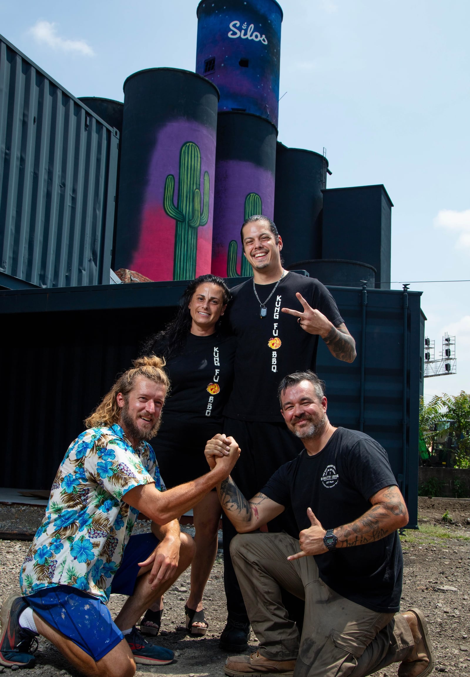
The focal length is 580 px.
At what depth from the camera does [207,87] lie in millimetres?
19156

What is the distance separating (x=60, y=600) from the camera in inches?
91.5

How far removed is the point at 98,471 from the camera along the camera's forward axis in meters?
2.44

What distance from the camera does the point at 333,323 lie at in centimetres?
306

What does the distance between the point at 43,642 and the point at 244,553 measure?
115 cm

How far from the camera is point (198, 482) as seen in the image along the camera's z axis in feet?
8.15

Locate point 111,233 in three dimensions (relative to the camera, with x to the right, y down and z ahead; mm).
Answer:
(-2123, -1805, 9906)

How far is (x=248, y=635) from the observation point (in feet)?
9.58

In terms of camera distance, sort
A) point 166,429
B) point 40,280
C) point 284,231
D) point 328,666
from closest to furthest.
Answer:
point 328,666, point 166,429, point 40,280, point 284,231

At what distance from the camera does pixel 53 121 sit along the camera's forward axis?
8672mm

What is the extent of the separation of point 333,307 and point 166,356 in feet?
3.15

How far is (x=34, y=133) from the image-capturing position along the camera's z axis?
27.2 ft

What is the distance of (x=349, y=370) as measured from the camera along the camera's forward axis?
646 centimetres

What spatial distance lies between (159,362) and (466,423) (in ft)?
42.0

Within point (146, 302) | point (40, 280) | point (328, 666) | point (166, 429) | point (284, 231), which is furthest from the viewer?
point (284, 231)

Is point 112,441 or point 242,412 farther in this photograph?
point 242,412

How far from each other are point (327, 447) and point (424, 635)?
2.99 ft

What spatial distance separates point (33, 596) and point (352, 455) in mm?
1444

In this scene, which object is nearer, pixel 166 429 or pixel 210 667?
pixel 210 667

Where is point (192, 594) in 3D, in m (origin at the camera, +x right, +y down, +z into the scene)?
(-0.23, 1.39, 3.12)

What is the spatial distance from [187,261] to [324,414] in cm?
1659

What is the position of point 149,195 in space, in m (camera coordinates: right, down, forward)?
(-2.68, -4.52, 18.19)

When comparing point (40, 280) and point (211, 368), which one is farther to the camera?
point (40, 280)
